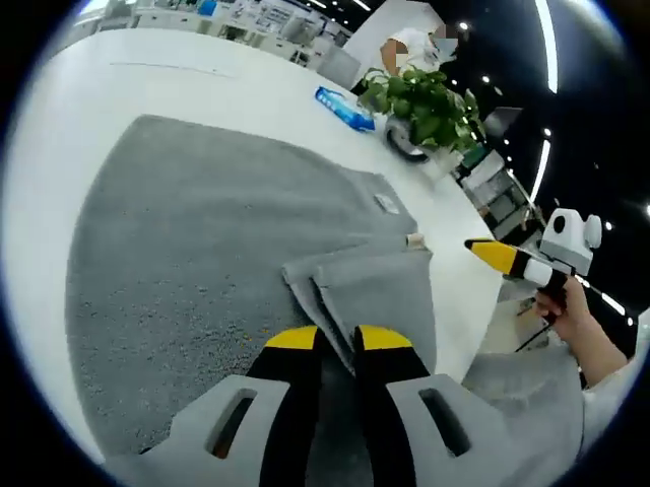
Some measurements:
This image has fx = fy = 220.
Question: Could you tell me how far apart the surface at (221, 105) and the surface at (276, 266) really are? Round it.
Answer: Approx. 0.24m

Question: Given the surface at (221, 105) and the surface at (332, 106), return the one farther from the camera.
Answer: The surface at (332, 106)

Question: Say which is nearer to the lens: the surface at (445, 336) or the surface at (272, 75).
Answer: The surface at (445, 336)

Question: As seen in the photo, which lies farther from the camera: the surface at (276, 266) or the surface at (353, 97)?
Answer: The surface at (353, 97)

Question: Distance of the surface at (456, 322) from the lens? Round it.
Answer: Approx. 0.25m

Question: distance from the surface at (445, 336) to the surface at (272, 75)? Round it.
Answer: Approx. 0.65m

